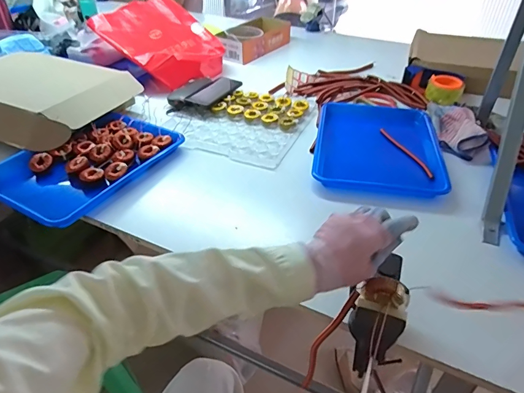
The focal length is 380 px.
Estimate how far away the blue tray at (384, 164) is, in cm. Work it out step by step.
Opposite edges: (311, 165), (449, 178)
Real size ≈ 30.0 cm
Apparent size = sqrt((449 - 311)^2 + (178 - 165)^2) = 139 px
Distance from the camera = focal length * real size / apparent size = 380 * 30.0 / 139 = 82.0 cm
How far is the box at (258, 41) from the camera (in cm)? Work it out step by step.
Opposite edges: (225, 51), (291, 26)
Real size ≈ 24.2 cm
Apparent size = sqrt((291 - 225)^2 + (51 - 26)^2) = 71 px
Distance from the camera = focal length * real size / apparent size = 380 * 24.2 / 71 = 129.5 cm
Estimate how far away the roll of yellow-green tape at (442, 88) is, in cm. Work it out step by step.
Opposite edges: (425, 90), (464, 89)
Real size ≈ 10.1 cm
Apparent size = sqrt((464 - 425)^2 + (90 - 89)^2) = 39 px
Distance from the camera = focal length * real size / apparent size = 380 * 10.1 / 39 = 98.4 cm
